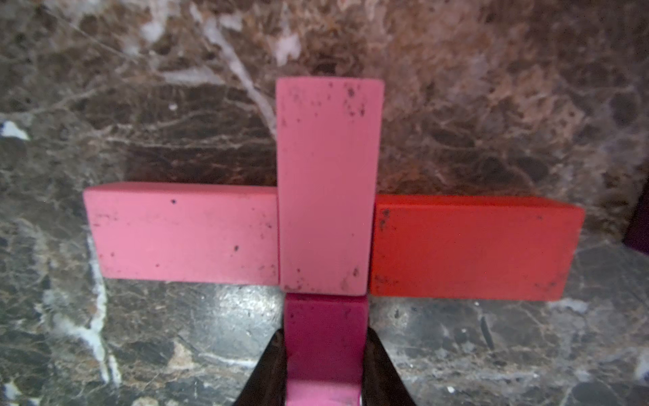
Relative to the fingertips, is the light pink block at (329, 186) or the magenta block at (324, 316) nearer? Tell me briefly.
The magenta block.

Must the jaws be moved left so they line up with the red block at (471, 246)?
Nope.

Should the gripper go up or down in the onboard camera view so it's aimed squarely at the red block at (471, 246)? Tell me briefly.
Looks like up.

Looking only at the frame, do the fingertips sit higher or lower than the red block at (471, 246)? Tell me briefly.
In the frame, the fingertips appear lower than the red block at (471, 246).

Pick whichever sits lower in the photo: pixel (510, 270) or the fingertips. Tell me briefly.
The fingertips are lower in the photo.

